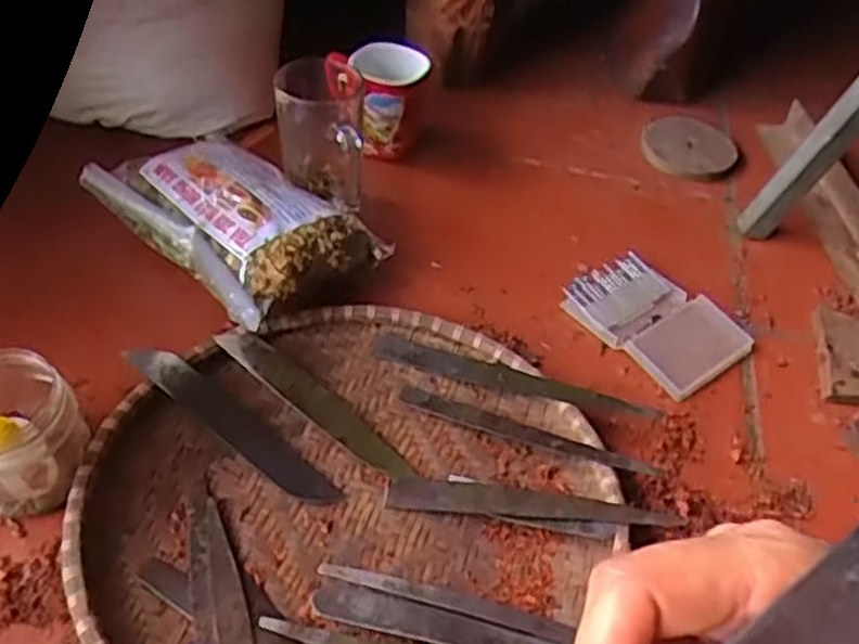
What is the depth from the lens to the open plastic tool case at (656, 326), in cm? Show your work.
Edges: (591, 270), (721, 374)
Real size across the line of sight ≈ 13.9 cm
Apparent size = √((721 - 591)² + (374 - 270)²) = 166 px
Focal length ≈ 810 px
Distance from the camera = focal length · real size / apparent size = 810 · 13.9 / 166 = 67.8 cm
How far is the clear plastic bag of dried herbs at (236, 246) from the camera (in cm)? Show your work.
Edges: (79, 177), (392, 252)
Real size across the line of sight ≈ 27.1 cm
Apparent size = √((392 - 79)² + (252 - 177)²) = 322 px
Distance from the camera = focal length · real size / apparent size = 810 · 27.1 / 322 = 68.2 cm
